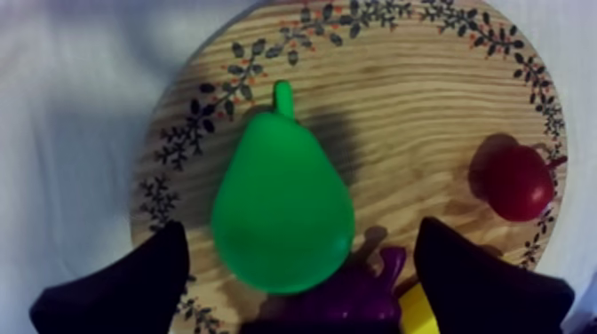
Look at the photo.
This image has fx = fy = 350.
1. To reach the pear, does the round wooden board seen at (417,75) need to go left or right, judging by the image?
left
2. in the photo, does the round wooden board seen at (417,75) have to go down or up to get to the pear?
down
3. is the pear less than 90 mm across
yes
